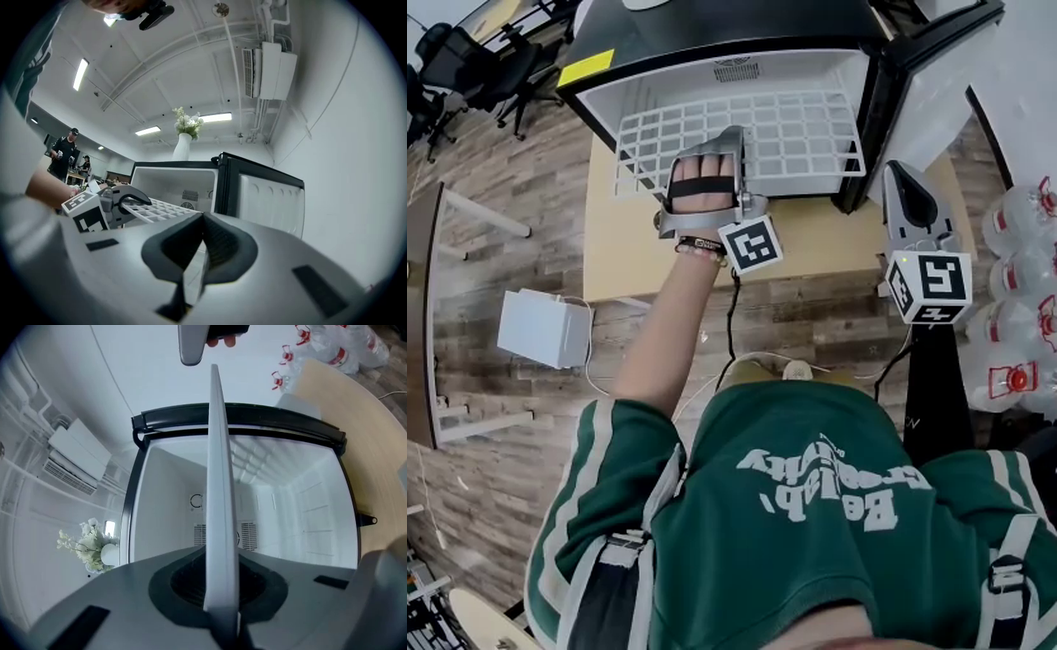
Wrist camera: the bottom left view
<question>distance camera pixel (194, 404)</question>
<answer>about 15.9 centimetres</answer>
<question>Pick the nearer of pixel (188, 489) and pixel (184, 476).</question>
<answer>pixel (184, 476)</answer>
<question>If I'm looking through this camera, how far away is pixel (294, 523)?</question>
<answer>about 28.5 centimetres</answer>
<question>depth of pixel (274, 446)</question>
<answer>about 17.8 centimetres</answer>
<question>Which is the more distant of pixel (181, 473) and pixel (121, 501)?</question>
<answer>pixel (121, 501)</answer>
